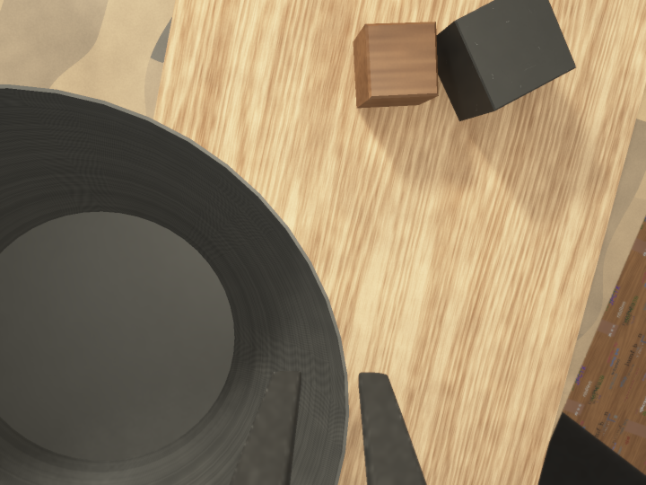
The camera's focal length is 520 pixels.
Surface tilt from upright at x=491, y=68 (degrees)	90
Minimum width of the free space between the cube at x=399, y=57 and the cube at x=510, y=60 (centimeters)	0.4
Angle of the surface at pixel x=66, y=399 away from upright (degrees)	90
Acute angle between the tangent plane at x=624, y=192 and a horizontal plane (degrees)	0
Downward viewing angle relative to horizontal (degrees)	80
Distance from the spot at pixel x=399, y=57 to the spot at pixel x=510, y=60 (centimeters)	4.6
